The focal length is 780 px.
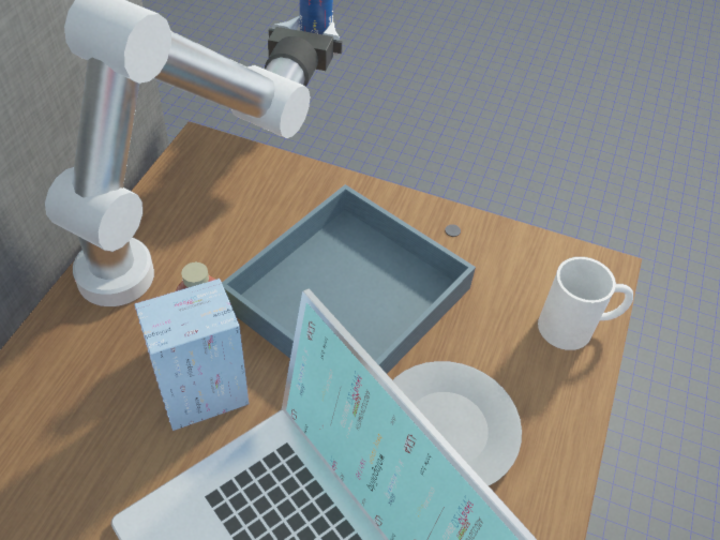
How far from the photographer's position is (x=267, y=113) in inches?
42.19

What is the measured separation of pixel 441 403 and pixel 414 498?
21.5 cm

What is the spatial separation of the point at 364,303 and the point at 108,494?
398 millimetres

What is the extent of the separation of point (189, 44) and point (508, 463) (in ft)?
2.034

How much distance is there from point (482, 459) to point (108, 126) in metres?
0.576

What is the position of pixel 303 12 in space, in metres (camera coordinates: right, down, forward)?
(-0.089, -0.407, 1.225)

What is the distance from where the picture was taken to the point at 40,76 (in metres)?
0.976

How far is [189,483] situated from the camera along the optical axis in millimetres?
868

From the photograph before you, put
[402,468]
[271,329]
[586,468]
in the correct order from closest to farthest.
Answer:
[402,468], [586,468], [271,329]

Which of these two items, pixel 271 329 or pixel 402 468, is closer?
pixel 402 468

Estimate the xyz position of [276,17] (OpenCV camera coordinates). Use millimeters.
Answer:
(-301, -915, 2816)

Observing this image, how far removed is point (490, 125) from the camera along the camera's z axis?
2491 mm

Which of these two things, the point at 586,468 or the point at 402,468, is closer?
the point at 402,468

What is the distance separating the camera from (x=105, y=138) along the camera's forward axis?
2.905 feet

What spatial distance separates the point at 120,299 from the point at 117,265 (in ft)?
0.158

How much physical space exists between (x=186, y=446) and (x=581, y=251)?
0.617 metres

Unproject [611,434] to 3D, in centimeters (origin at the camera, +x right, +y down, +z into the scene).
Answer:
(58.5, 38.3, 181.4)

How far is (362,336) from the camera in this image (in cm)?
101.6

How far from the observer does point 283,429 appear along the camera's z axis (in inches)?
36.09

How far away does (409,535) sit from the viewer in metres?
0.791

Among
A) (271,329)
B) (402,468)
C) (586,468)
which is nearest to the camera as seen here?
(402,468)

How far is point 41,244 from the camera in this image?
1.089m
